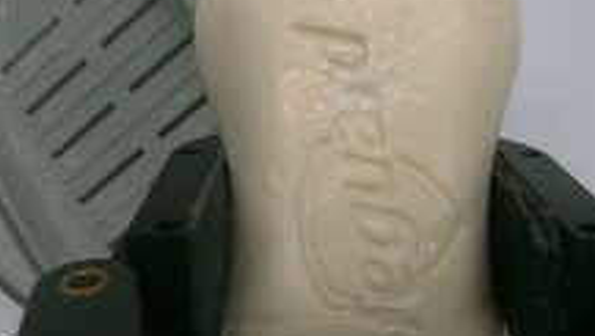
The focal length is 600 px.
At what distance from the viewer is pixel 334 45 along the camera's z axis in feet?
0.259

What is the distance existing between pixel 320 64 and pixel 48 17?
131 millimetres

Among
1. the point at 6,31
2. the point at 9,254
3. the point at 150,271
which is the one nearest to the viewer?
the point at 150,271

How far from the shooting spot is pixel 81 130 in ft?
0.575

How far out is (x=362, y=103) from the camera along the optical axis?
0.257 ft

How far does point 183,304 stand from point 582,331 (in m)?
0.048

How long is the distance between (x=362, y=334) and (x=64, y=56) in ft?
0.456

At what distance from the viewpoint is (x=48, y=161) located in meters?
0.177

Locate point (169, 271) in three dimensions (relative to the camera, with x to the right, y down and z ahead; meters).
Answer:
(-0.015, 0.012, 0.070)

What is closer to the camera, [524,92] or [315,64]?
[315,64]

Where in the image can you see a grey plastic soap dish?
[45, 86]

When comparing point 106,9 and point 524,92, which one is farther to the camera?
point 524,92

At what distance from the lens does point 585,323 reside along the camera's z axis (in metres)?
0.069

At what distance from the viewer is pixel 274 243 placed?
79 mm

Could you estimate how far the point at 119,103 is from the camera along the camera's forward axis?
17.2cm

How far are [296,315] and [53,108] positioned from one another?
0.130m

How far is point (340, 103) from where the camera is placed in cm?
7.8

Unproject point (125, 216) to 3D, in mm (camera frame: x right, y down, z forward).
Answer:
(-48, 14, 169)
